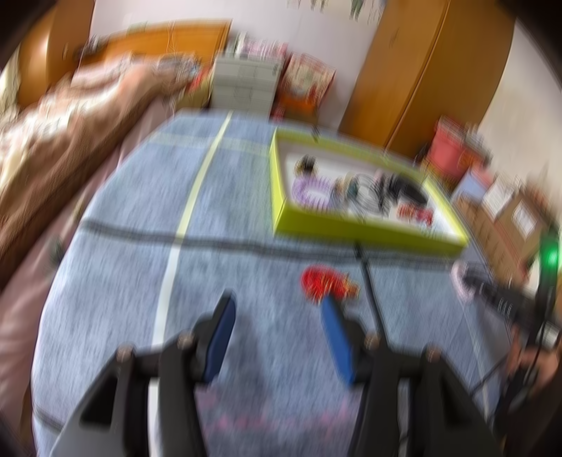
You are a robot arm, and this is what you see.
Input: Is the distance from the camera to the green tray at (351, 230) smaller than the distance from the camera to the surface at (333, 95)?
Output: yes
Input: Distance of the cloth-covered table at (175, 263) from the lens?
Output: 14.0 cm
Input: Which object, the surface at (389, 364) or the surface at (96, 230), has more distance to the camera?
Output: the surface at (96, 230)
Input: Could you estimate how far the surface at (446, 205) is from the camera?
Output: 26.4 cm
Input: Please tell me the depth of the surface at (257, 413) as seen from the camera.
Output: 9.3 cm
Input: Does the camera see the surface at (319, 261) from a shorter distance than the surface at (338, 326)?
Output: no
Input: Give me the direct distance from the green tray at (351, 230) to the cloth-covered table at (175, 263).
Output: 14.4 cm
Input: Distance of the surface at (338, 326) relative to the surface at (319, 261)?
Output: 8.8 cm
